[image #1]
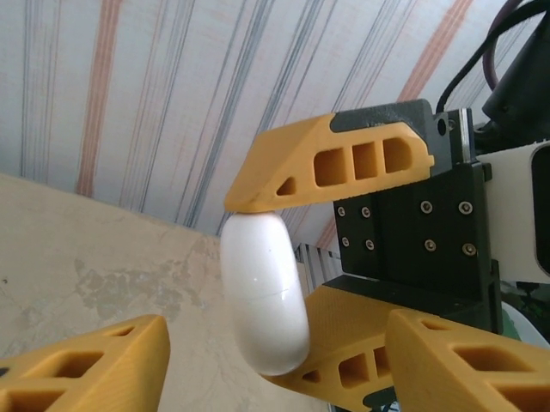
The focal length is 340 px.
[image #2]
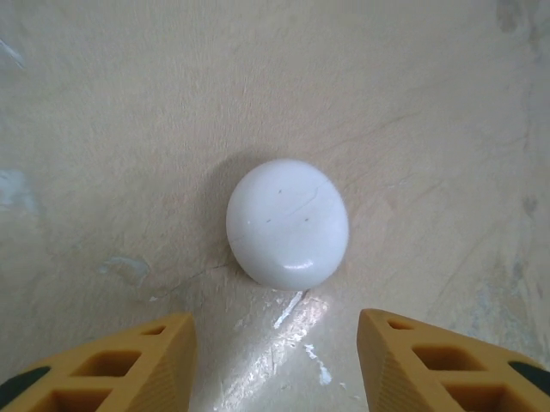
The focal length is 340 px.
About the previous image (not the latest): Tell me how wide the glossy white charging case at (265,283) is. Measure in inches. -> 0.7
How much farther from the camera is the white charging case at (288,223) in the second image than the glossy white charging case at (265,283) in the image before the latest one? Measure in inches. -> 1.5
